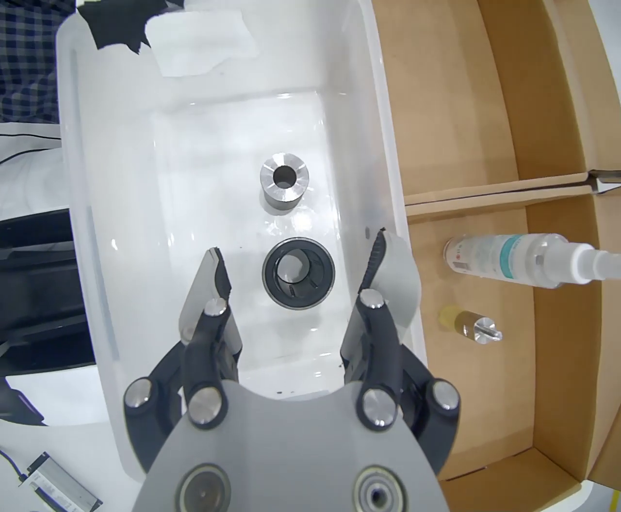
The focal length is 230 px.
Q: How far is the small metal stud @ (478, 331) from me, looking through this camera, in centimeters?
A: approximately 20 cm
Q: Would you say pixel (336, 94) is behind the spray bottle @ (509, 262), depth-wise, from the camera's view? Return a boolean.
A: true
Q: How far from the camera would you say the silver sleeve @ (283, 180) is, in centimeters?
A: approximately 19 cm
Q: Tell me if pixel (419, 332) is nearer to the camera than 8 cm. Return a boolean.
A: false
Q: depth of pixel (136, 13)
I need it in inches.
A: approximately 5 in
